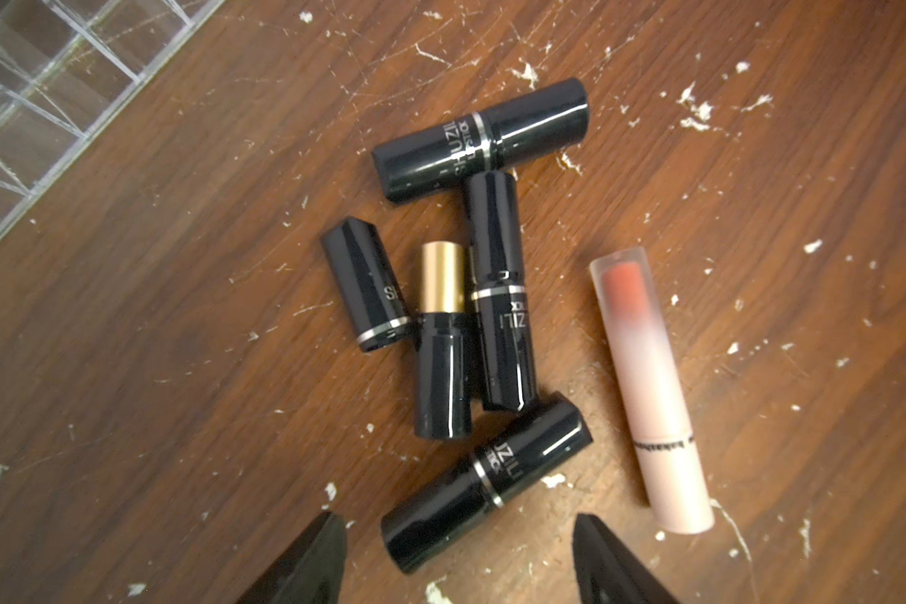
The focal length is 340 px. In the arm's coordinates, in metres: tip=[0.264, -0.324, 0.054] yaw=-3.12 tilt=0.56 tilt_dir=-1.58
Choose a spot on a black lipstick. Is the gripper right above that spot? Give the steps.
Black lipstick: at (539, 122)
Where the gripper would land: (454, 496)
Offset right in the picture ≈ 0.031 m
Offset up in the picture ≈ 0.118 m
Picture right, in the arm's axes = (cos(yaw), sin(yaw)) = (cos(-3.12), sin(-3.12)) = (-1.000, -0.022)
Picture up, in the arm's axes = (-sin(yaw), cos(yaw)) = (0.022, -1.000)
Move = offset right × picture right + offset up × picture up = 0.031 × (-1.000, -0.022) + 0.118 × (0.022, -1.000) = (-0.028, -0.119) m
Goal = tip + move = (0.264, -0.324) + (-0.028, -0.119) = (0.236, -0.443) m
Distance to move = √((-0.028)² + (-0.119)²) = 0.122 m
Lined up (within 0.02 m)? 0.122 ≥ 0.02, so no
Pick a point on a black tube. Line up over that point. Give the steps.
Black tube: at (499, 296)
Where the gripper would land: (454, 496)
Offset right in the picture ≈ 0.016 m
Offset up in the picture ≈ 0.063 m
Picture right, in the arm's axes = (cos(yaw), sin(yaw)) = (cos(-3.12), sin(-3.12)) = (-1.000, -0.022)
Picture up, in the arm's axes = (-sin(yaw), cos(yaw)) = (0.022, -1.000)
Move = offset right × picture right + offset up × picture up = 0.016 × (-1.000, -0.022) + 0.063 × (0.022, -1.000) = (-0.015, -0.063) m
Goal = tip + move = (0.264, -0.324) + (-0.015, -0.063) = (0.249, -0.387) m
Distance to move = √((-0.015)² + (-0.063)²) = 0.065 m
Lined up before the move (within 0.02 m)? 0.065 ≥ 0.02, so no
